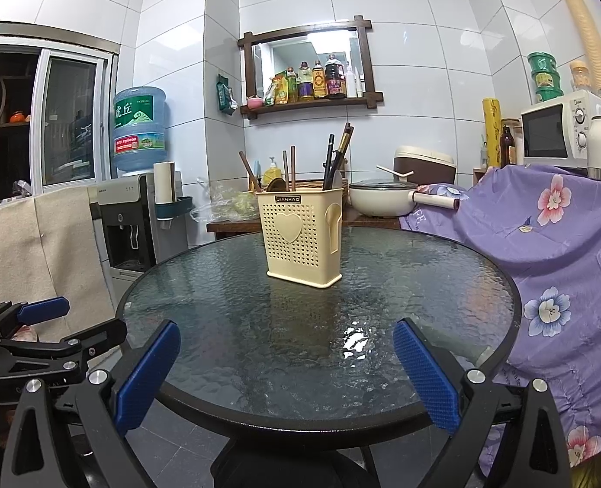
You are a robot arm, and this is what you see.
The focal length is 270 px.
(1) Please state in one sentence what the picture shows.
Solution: The picture shows robotic grippers in front of a round glass table bearing a cream utensil holder in a tiled kitchen.
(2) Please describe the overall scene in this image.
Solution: The image shows a tiled kitchen with a round glass table, on which stands a cream perforated holder containing several utensils. Behind the table are a water dispenser, a framed mirror with bottles on its shelf, and a surface covered with purple floral fabric. Black robotic gripper parts with blue pads are visible in the foreground.
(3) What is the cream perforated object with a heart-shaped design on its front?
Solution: It is a utensil holder.
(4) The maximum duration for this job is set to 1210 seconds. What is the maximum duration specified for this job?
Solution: The maximum duration specified is 1210 seconds.
(5) Quick one: the point at x=381, y=198 or the point at x=277, y=85, which is farther out from the camera?
Solution: the point at x=277, y=85
